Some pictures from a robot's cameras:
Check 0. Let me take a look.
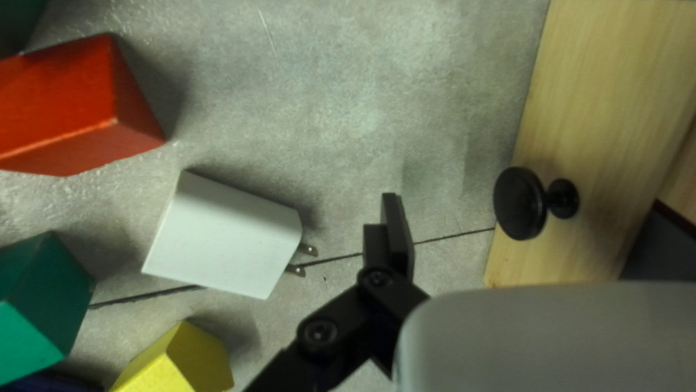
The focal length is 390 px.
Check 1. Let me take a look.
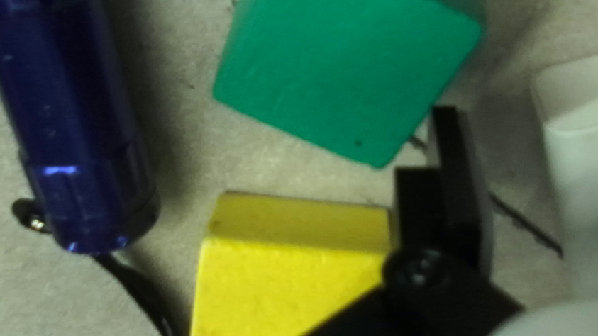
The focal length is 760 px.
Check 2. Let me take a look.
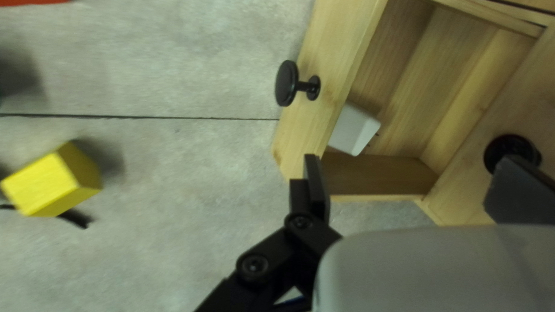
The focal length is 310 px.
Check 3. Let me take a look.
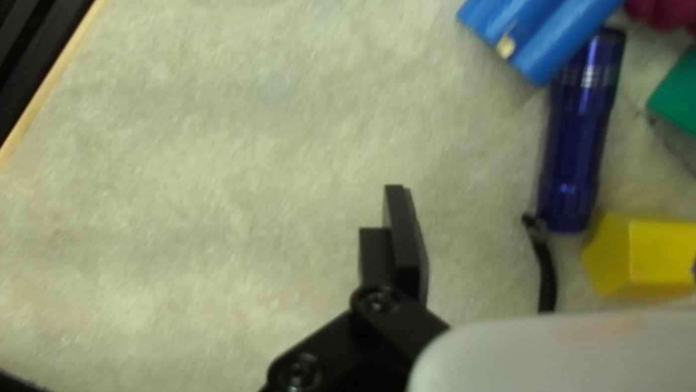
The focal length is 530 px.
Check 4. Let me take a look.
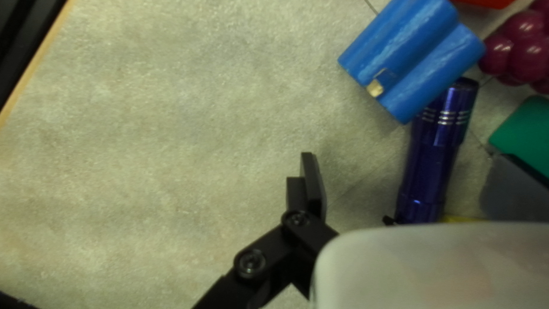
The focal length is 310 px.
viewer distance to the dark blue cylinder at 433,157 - 6 inches
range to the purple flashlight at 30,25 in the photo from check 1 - 5 inches
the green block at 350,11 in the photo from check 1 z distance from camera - 4 inches
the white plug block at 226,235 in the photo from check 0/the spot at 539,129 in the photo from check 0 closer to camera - The white plug block at 226,235 in the photo from check 0
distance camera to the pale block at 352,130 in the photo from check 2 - 11 inches
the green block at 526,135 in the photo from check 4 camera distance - 6 inches
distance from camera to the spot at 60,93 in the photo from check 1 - 6 inches
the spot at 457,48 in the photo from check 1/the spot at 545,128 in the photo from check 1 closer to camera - The spot at 457,48 in the photo from check 1
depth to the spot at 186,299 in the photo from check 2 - 15 inches
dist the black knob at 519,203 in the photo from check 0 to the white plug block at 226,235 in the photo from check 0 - 5 inches
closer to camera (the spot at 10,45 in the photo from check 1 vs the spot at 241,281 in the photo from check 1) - The spot at 10,45 in the photo from check 1
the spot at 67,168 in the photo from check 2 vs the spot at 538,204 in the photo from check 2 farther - The spot at 67,168 in the photo from check 2
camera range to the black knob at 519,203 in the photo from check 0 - 6 inches
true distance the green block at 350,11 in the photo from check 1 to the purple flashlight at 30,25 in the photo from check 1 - 2 inches
